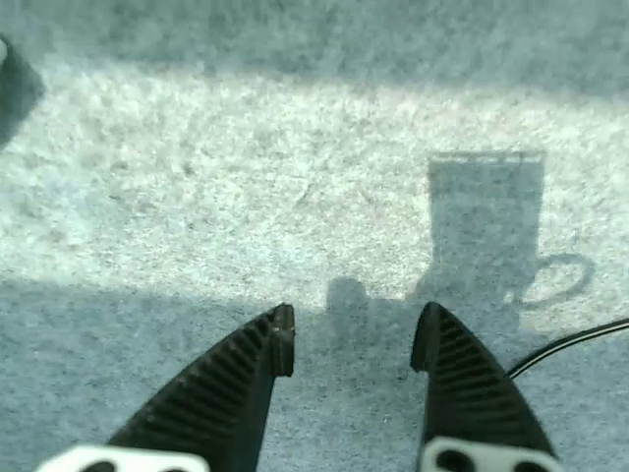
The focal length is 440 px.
- which of pixel x=56, y=410 and pixel x=317, y=167 does the camera see from farther away
- pixel x=56, y=410
- Depth of pixel x=250, y=232 from the viewer?
- 16.2 cm
- dist pixel x=276, y=76 to pixel x=347, y=335?
- 10.9 cm
- For pixel x=276, y=76 and pixel x=347, y=335, which is farther from the camera?
- pixel x=347, y=335
- So how much further back is pixel x=117, y=422 than pixel x=265, y=118, then?
- 8.6 cm
- how far is pixel x=265, y=118 from pixel x=117, y=422 in real life
- 17.9 cm
